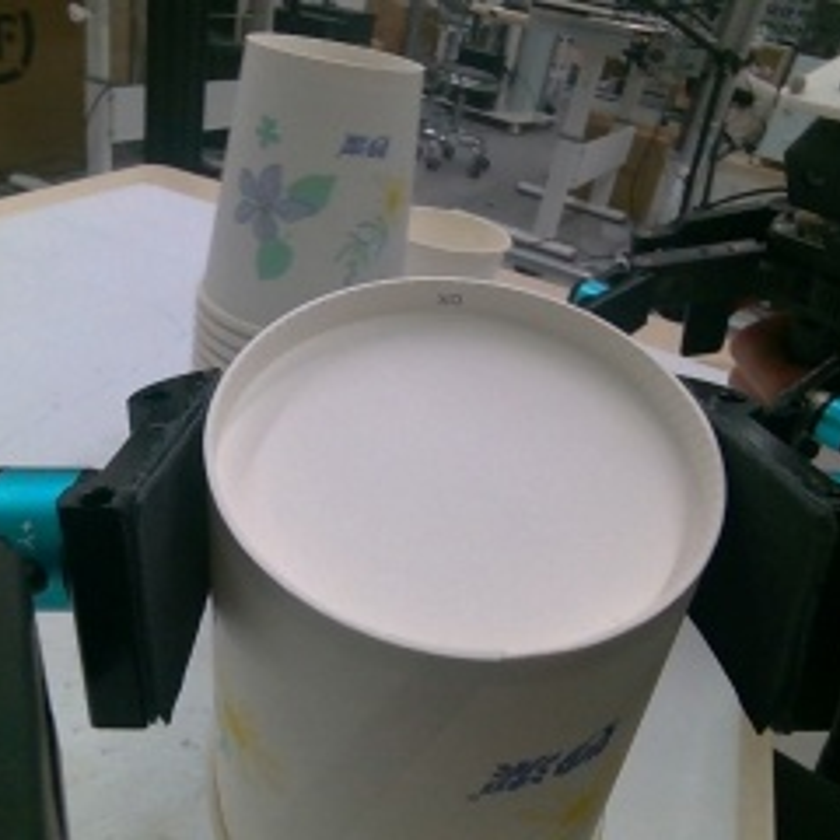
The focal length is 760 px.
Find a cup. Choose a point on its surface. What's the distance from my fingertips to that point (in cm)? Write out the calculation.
Where the fingertips would meet: at (432, 469), depth ≈ 11.4 cm
Cup: at (449, 579), depth ≈ 7.9 cm
Ahead = object depth - fingertip depth = 7.9 - 11.4 = -3.5 cm
Right of the fingertips ≈ -0.1 cm
Down from the fingertips ≈ 0.9 cm
Straight-line distance = √(ahead² + right² + down²) = √((-3.5)² + (-0.1)² + 0.9²) = 3.6 cm
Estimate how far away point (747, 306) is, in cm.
31.5
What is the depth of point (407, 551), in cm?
8.1
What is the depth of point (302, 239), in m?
0.22
